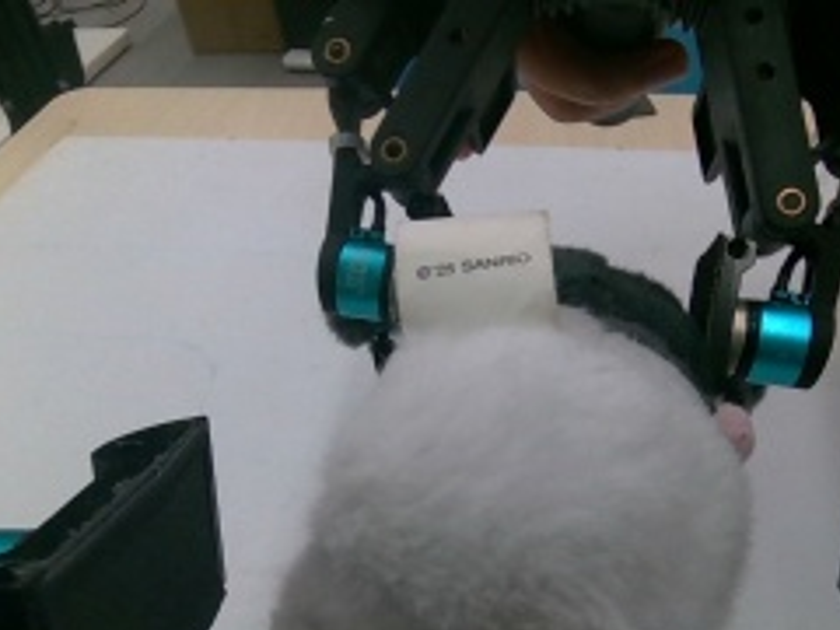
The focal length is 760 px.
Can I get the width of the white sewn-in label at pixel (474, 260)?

1.8 cm

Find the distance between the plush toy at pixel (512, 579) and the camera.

7.2 cm

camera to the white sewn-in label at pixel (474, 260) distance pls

8.5 cm

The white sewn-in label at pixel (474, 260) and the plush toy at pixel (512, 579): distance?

3.6 cm

